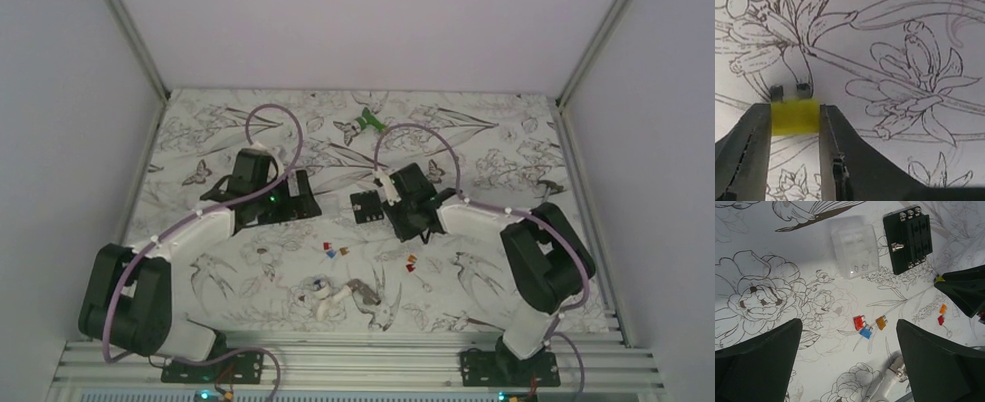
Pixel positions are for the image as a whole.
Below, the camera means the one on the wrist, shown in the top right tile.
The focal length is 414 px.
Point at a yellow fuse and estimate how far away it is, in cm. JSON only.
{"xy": [796, 114], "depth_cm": 14.9}
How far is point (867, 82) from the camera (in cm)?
14.9
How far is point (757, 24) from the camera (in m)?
0.141
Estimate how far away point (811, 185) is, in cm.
16.5
